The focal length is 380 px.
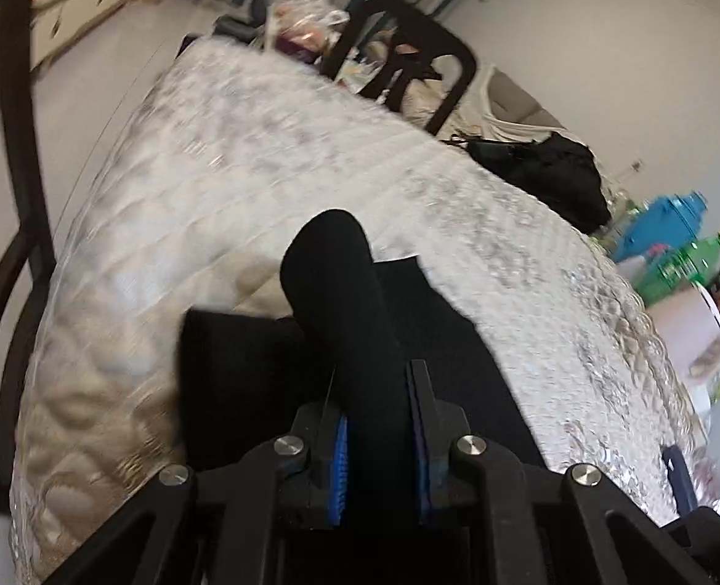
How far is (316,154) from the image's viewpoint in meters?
0.345

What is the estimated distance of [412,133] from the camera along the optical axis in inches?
22.14

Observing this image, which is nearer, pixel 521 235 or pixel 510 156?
pixel 521 235

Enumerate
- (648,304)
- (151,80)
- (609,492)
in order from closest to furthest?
(609,492) < (648,304) < (151,80)

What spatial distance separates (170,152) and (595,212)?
4.996 feet

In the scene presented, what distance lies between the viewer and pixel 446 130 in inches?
79.93

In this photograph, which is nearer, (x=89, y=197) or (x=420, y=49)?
(x=89, y=197)

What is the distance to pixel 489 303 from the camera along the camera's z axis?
0.366 m

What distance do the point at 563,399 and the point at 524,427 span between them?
0.155 m

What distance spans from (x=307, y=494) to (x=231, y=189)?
0.226 meters

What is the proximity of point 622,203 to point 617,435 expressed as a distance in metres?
0.914

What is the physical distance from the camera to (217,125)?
11.00 inches

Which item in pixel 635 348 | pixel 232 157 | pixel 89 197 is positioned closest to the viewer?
pixel 89 197

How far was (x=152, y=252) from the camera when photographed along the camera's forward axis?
18.0 centimetres

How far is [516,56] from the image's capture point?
98.45 inches

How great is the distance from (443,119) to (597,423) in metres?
0.866

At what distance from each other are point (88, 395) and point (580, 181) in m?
1.690

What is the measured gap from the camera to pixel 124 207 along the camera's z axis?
18.3cm

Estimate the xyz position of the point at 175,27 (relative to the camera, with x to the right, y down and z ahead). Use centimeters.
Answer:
(-127.3, -175.1, 186.8)

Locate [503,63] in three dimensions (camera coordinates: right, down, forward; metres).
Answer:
(1.193, -1.918, 2.605)

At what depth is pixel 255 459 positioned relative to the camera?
2.96 inches

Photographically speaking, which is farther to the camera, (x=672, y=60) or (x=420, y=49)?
(x=672, y=60)

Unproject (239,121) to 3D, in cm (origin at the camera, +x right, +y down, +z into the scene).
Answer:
(-10.9, -15.1, 30.2)
